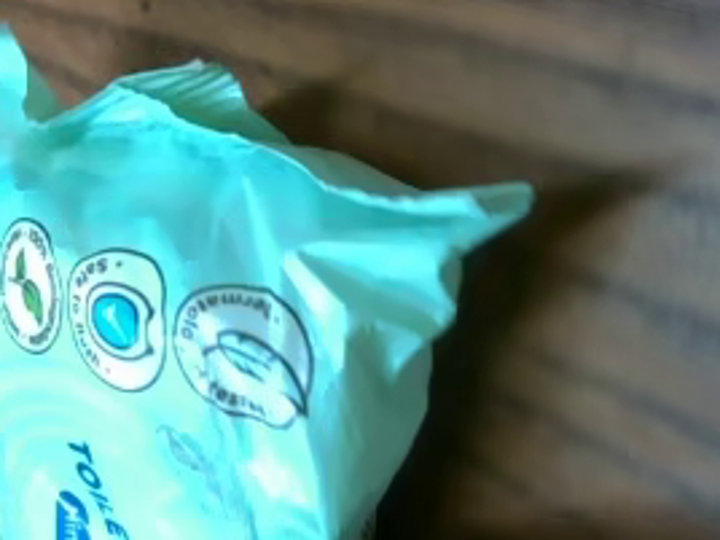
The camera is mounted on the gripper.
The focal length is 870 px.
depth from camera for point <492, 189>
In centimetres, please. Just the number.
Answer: 8.6
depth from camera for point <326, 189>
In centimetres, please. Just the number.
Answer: 8.6
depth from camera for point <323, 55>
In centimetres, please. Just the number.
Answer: 10.6
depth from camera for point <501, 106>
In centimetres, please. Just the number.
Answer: 9.2
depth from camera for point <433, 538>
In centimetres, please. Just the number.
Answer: 10.4
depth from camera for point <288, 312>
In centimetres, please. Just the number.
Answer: 8.2
